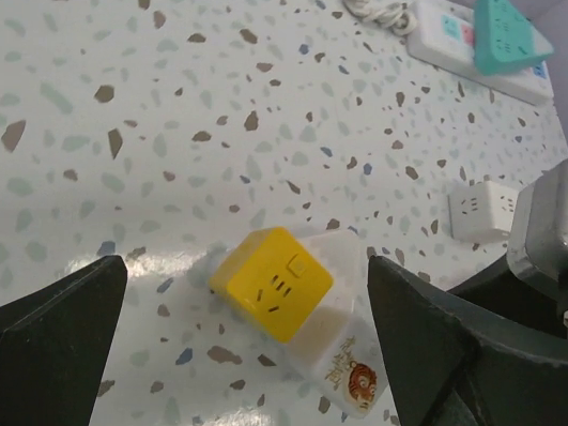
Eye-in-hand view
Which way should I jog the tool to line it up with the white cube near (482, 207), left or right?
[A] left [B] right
B
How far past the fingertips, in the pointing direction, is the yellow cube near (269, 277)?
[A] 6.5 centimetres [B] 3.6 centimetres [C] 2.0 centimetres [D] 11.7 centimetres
A
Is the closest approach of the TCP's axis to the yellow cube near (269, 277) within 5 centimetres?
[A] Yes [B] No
B
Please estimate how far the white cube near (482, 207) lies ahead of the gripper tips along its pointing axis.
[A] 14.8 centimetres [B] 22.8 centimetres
B
